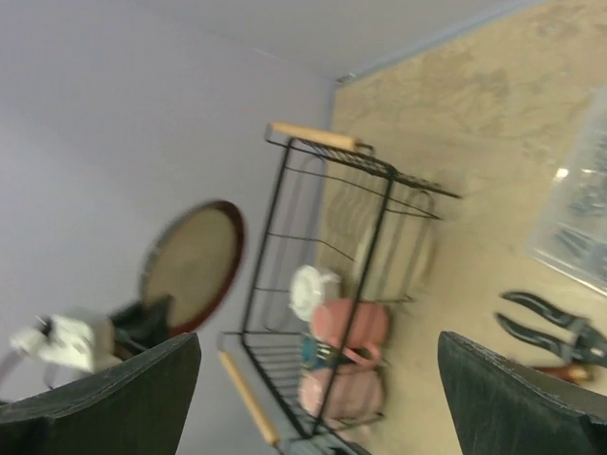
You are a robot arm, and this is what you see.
### Can you measure the spot at pixel (110, 190) to the spot at pixel (405, 130)?
A. 311 millimetres
B. 534 millimetres
B

### closer to camera: the spot at pixel (248, 413) or the spot at pixel (110, 190)?
A. the spot at pixel (248, 413)
B. the spot at pixel (110, 190)
B

### camera to the spot at pixel (92, 381) distance pls
A. 94 millimetres
B. 171 millimetres
A

